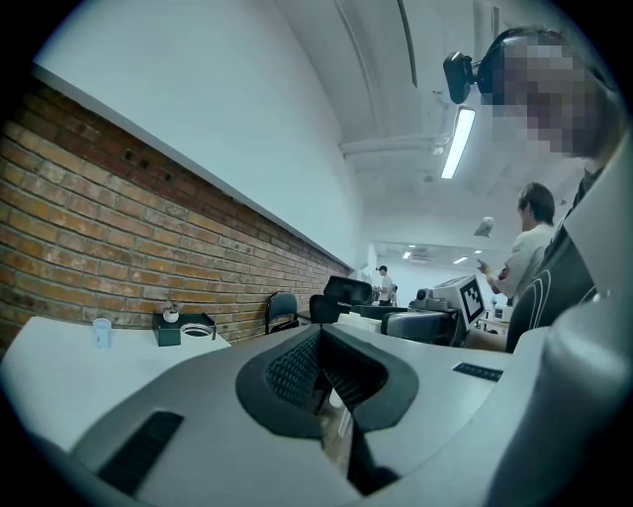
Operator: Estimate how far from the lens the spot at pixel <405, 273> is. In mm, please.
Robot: The spot at pixel <405, 273> sits about 4716 mm away.
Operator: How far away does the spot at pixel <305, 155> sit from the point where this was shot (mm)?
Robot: Roughly 1031 mm.
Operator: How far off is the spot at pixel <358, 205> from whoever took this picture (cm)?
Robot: The depth is 275.1 cm.
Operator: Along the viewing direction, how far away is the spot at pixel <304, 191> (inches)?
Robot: Somewhere near 42.1 in.
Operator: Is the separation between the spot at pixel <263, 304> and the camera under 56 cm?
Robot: No
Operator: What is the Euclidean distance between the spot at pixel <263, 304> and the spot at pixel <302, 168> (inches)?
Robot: Roughly 40.0 in.
